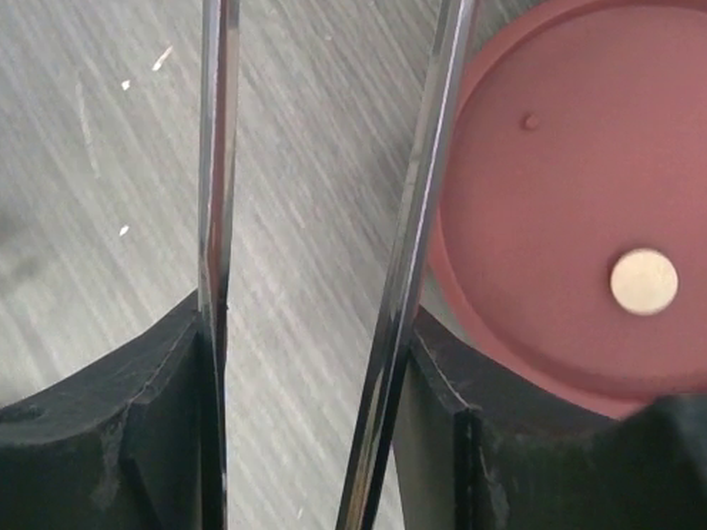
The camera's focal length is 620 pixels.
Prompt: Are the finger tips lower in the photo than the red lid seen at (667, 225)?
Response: yes

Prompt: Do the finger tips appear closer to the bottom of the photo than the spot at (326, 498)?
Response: no

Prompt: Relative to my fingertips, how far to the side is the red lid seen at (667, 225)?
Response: 12.2 cm to the right

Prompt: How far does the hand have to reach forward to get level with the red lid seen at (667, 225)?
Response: approx. 5.1 cm

